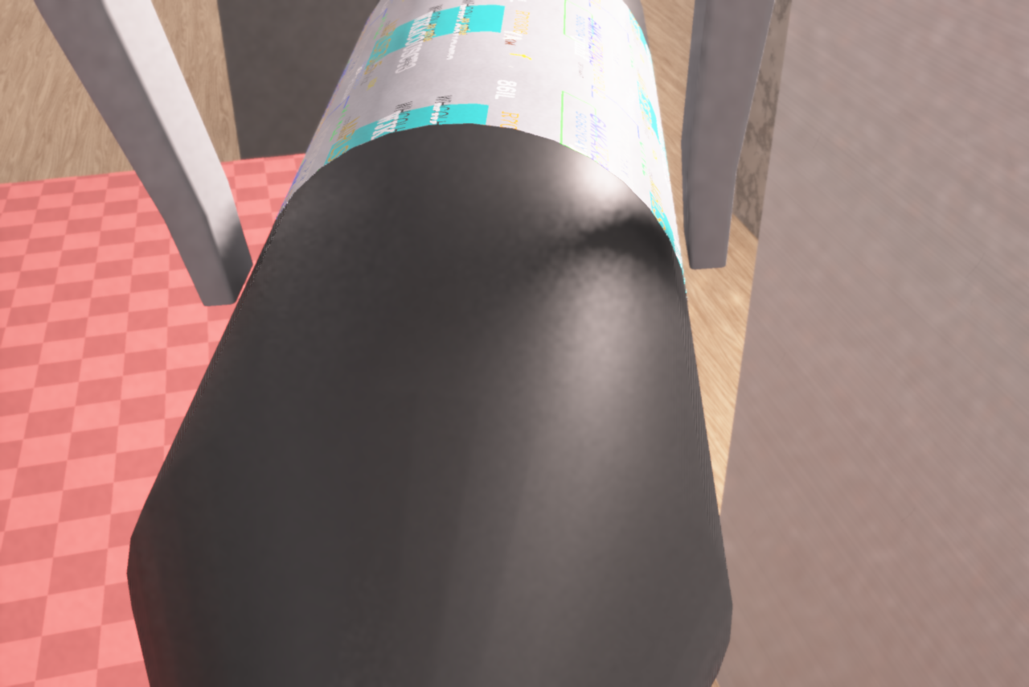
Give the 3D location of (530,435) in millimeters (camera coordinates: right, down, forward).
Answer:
(2, 11, 131)

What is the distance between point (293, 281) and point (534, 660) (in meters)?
0.071

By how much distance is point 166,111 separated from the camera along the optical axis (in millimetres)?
190

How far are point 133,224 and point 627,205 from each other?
69.7cm

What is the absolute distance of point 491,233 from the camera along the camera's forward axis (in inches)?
6.43

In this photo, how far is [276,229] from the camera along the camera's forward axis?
194 millimetres

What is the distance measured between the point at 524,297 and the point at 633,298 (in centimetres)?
2.4

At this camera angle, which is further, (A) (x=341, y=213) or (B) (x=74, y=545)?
(B) (x=74, y=545)

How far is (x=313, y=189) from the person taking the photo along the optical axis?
193 mm

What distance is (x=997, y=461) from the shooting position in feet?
2.551

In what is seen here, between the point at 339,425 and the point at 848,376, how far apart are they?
898 mm

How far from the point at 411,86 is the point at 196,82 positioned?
3.333m

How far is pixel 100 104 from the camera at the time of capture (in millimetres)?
185

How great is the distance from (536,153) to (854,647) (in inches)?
37.53

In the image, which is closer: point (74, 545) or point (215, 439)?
point (215, 439)

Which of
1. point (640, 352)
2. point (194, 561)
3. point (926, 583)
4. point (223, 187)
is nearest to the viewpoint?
point (194, 561)

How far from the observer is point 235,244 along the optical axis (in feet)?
0.695

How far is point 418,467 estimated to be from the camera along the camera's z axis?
4.99 inches

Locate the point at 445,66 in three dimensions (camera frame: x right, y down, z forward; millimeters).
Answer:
(-14, -56, 217)

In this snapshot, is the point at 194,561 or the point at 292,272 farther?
the point at 292,272

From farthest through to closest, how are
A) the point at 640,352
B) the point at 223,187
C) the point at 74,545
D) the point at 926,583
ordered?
the point at 926,583 → the point at 74,545 → the point at 223,187 → the point at 640,352

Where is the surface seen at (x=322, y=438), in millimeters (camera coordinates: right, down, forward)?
(-23, 12, 130)

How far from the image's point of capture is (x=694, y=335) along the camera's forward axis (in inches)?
82.89
